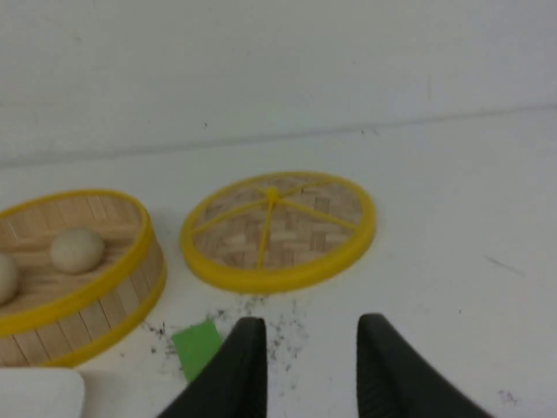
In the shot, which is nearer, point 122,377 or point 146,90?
point 122,377

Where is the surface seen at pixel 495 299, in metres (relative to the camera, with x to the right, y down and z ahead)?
(0.191, 0.079, 0.458)

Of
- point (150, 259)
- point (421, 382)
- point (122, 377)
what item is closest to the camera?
point (421, 382)

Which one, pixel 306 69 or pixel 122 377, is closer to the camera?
pixel 122 377

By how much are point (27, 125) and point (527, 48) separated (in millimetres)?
766

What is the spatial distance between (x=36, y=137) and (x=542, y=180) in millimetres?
752

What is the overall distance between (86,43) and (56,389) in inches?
20.92

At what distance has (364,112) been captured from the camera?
80.2cm

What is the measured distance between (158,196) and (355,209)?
29.0 cm

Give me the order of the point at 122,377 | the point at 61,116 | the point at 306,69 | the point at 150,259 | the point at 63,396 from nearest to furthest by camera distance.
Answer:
the point at 63,396, the point at 122,377, the point at 150,259, the point at 306,69, the point at 61,116

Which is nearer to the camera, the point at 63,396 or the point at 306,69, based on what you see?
the point at 63,396

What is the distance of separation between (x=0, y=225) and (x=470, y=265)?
0.501 meters

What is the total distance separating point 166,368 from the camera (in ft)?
1.480

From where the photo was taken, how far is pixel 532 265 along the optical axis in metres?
0.489

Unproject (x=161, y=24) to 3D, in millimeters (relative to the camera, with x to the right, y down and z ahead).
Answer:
(-164, -260, 751)

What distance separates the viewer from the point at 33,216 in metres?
0.610

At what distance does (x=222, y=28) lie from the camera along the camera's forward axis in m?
0.748

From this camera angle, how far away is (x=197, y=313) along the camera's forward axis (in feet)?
1.658

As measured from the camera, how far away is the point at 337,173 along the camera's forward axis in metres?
0.704

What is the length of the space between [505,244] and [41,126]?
2.343ft

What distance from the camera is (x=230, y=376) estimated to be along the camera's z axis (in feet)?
0.288

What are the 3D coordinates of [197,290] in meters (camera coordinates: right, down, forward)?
(-0.082, 0.083, 0.536)

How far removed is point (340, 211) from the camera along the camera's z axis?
1.877 ft
